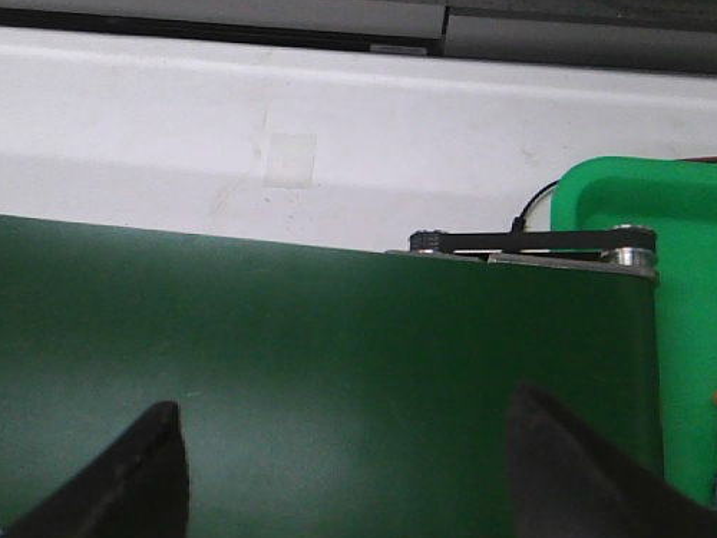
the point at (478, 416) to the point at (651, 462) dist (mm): 73
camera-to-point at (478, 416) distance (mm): 314
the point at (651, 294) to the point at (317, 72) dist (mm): 256
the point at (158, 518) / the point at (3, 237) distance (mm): 298
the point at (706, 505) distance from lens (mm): 363
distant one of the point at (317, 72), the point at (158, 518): point at (317, 72)
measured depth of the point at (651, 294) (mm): 335
